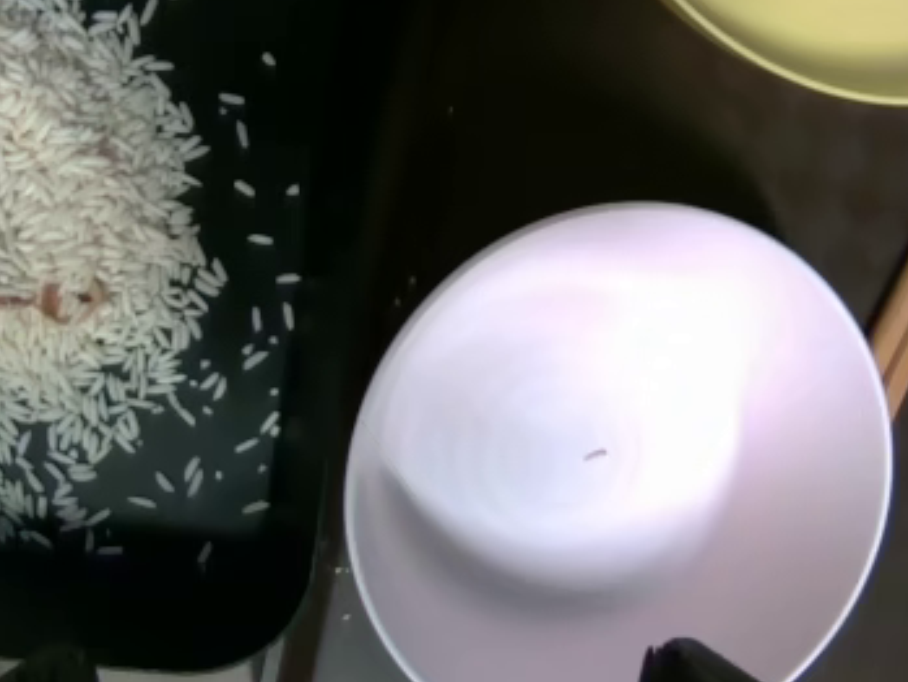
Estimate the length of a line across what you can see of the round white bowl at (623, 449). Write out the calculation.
Actual size ≈ 11.9 cm
Edges: (363, 594), (869, 356)
Size in the image = √((869 − 363)² + (594 − 356)²) = 559 px
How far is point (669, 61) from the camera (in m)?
0.211
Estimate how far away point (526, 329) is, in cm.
21.2
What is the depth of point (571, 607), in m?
0.224
